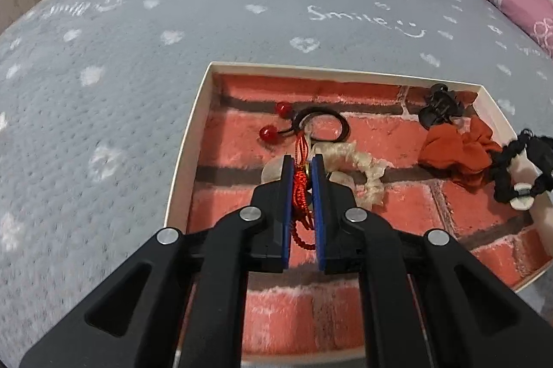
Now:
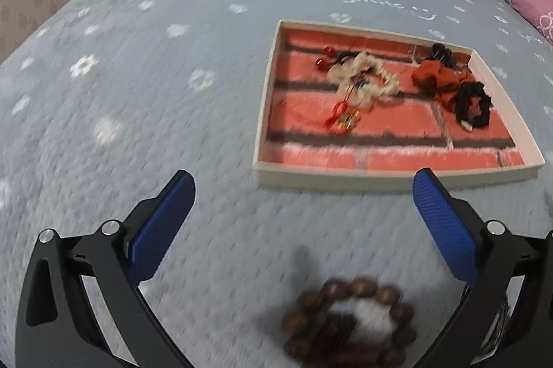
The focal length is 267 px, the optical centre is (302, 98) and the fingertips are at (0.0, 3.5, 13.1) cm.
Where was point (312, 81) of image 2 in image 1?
[253, 165]
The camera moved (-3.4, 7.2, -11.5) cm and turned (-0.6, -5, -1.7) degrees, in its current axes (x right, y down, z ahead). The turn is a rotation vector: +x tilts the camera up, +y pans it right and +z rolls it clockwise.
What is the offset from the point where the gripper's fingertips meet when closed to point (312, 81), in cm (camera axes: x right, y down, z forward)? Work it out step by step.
In image 1: (253, 165)
Lens distortion: small
Corrected for the turn = (253, 165) rotated by (0.6, 5, 1.7) degrees = (275, 160)
Disparity in y = 160 - 81 = 79 px
Pixels from centre = 160 - 98 = 62 px
Depth = (focal length × move down - pixels from centre × move ahead) / disparity = (267 × 7.2 - 62 × (-11.5)) / 79 = (1922.4 - (-713)) / 79 = 2635.4 / 79 = 33.4 cm
Right of the camera = (x - centre x) × depth / focal length = (312 - 302) × 33.4 / 267 = 1.3 cm
Down from the camera = (y - centre y) × depth / focal length = (81 - 98) × 33.4 / 267 = -2.1 cm
Offset = (right, down, depth) - fingertips = (1.3, -2.1, 33.4) - (0.0, 3.5, 13.1) = (1.3, -5.6, 20.3) cm
Between the fingers? no
